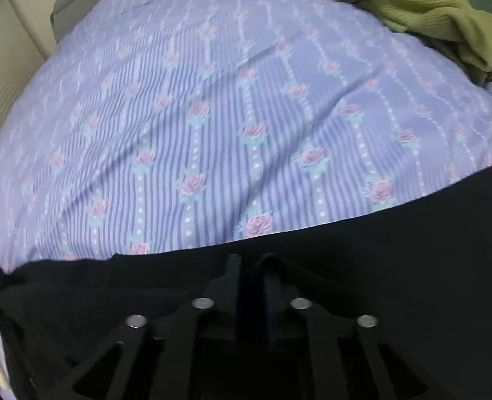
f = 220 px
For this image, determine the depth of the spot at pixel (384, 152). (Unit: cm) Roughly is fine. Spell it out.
sixteen centimetres
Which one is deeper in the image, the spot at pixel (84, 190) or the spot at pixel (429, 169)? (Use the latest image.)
the spot at pixel (84, 190)
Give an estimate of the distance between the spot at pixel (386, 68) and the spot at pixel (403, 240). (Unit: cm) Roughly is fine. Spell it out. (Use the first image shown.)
twenty-two centimetres
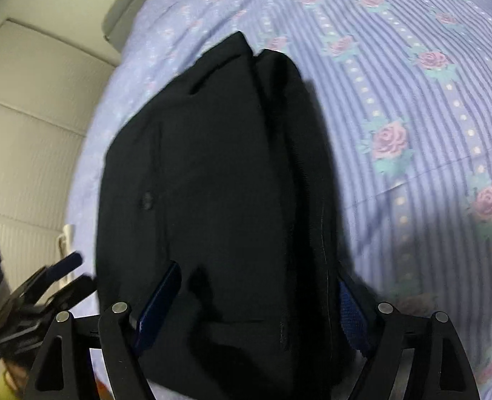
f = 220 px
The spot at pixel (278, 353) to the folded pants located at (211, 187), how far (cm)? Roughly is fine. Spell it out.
ten centimetres
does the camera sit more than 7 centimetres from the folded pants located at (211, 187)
yes
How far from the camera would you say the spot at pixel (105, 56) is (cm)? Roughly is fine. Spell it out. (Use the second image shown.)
one hundred sixty centimetres
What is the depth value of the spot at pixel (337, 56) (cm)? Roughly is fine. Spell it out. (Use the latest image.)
twelve centimetres
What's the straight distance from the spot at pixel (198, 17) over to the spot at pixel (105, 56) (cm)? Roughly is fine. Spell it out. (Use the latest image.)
two hundred twenty-six centimetres
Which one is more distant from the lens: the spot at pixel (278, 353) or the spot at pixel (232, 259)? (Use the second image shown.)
the spot at pixel (232, 259)
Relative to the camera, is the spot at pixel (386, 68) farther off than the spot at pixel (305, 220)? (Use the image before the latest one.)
yes
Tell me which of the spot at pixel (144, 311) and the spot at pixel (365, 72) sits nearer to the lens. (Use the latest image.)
the spot at pixel (144, 311)
